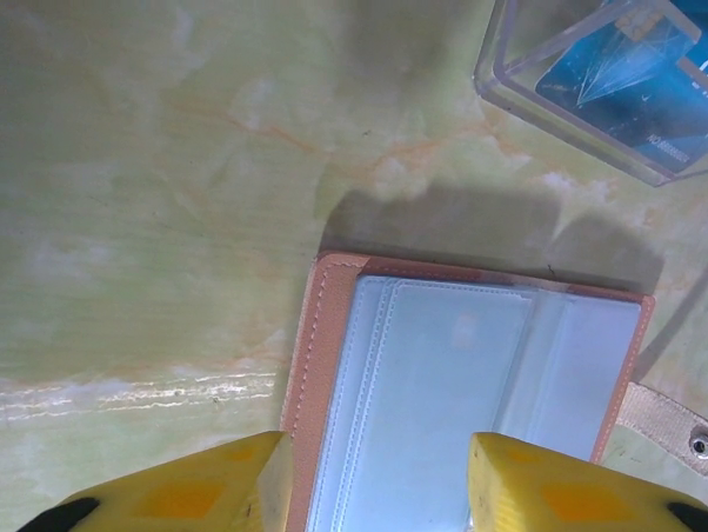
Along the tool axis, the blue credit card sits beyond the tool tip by 3.1 inches.
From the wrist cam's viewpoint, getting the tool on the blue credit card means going up.
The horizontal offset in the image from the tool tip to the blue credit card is 2.7 inches right.
